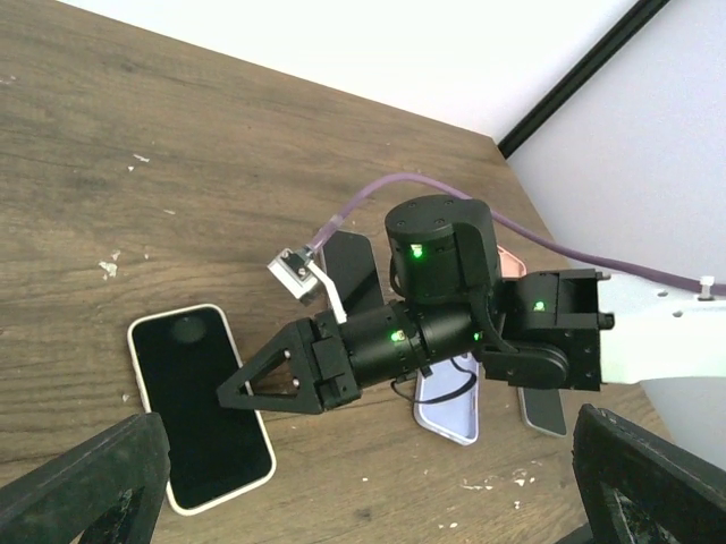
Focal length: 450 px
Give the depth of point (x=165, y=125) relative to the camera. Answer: 49.2 centimetres
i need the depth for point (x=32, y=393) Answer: 29.4 centimetres
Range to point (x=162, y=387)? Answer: 32.9 centimetres
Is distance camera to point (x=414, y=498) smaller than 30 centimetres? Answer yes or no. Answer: no
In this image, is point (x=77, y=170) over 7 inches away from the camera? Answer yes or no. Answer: yes
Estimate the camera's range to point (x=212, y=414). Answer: 33.7 centimetres
